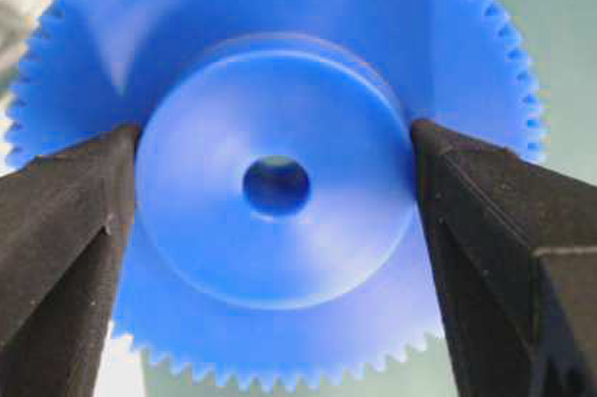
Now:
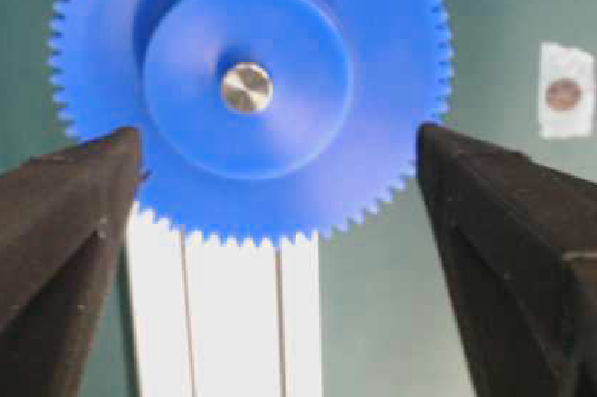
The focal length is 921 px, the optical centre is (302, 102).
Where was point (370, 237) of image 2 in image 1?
hidden
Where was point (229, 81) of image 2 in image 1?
moved
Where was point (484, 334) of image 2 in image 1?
on the gripper
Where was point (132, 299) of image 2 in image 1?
out of view
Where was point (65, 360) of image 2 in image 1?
on the gripper
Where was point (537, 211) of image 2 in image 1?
on the gripper
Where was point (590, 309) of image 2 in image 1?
on the gripper
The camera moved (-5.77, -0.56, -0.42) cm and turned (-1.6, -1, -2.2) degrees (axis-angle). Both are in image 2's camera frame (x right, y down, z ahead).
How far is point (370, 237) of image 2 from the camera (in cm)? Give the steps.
In image 1: hidden, so can't triangulate
Depth ≈ 32.0 cm
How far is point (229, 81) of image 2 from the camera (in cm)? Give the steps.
In image 1: it moved, so can't triangulate
Depth ≈ 21.4 cm
